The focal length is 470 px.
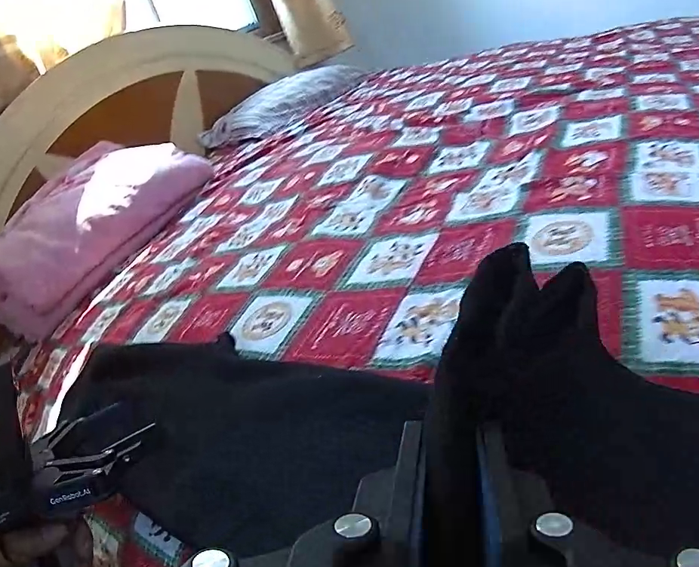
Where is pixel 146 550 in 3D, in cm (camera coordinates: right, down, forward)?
(-18.7, 21.9, 32.4)

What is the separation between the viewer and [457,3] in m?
1.981

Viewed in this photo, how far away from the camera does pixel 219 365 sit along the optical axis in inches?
16.00

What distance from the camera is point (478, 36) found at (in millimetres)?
2045

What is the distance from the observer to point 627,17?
172.0 centimetres

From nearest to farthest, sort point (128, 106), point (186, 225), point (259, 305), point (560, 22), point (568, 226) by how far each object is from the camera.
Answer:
point (568, 226)
point (259, 305)
point (186, 225)
point (128, 106)
point (560, 22)

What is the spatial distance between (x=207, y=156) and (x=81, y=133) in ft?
1.663

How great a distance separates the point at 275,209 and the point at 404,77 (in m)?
0.916

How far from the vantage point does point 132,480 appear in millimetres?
374

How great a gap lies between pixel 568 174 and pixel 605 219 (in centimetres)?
12.0

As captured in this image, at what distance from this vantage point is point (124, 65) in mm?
1306

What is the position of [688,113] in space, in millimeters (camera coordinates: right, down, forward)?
(441, -244, 474)

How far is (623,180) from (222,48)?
167.6 centimetres

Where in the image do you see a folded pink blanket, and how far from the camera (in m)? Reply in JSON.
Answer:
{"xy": [84, 230], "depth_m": 0.867}

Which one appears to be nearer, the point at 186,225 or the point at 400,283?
the point at 400,283

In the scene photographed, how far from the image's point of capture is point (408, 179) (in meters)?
0.638

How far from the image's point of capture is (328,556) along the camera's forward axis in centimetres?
6.7

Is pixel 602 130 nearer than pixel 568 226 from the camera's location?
No
